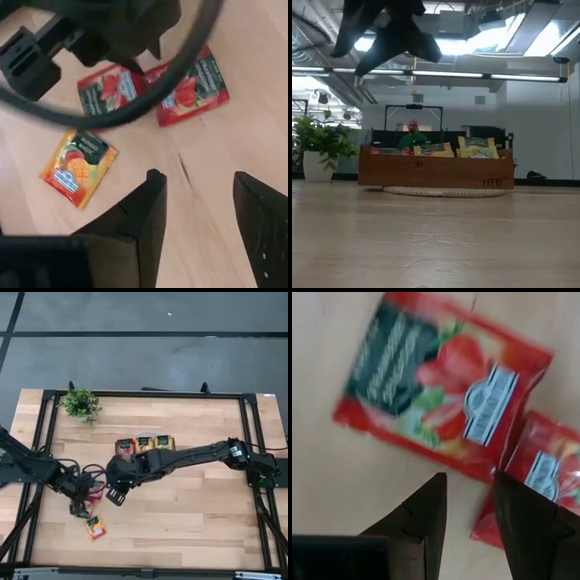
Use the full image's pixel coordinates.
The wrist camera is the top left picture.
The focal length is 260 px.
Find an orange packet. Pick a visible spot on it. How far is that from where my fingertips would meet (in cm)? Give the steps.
Where the fingertips would meet: pixel (203, 186), depth ≈ 10.9 cm
Orange packet: pixel (78, 166), depth ≈ 28.4 cm
Ahead = object depth − fingertip depth = 28.4 − 10.9 = 17.5 cm
Right of the fingertips ≈ -12.0 cm
Down from the fingertips ≈ 0.8 cm
Distance = √(ahead² + right² + down²) = √(17.5² + (-12.0)² + 0.8²) = 21.2 cm
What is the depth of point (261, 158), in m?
0.24
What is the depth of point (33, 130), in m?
0.31
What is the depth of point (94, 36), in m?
0.18
